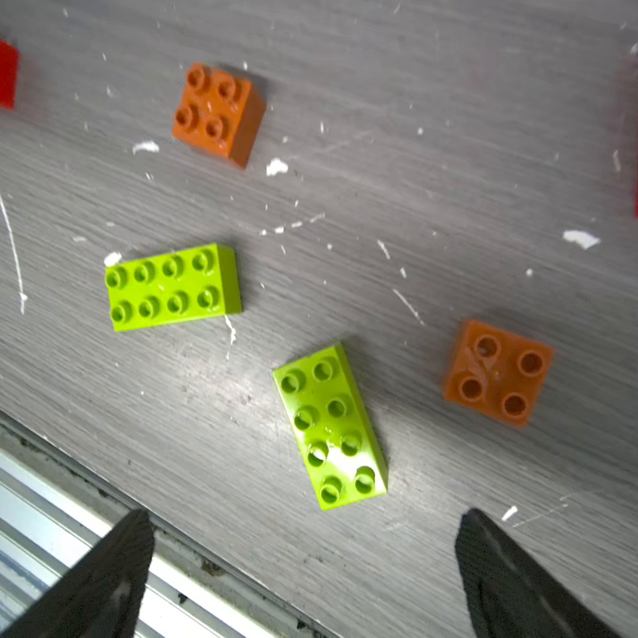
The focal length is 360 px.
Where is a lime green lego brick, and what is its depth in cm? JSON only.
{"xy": [327, 415], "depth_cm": 15.4}
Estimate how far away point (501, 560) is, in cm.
7.4
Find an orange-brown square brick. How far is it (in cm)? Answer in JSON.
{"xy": [497, 370], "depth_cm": 13.7}
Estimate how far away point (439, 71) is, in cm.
15.3
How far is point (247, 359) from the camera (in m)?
0.185
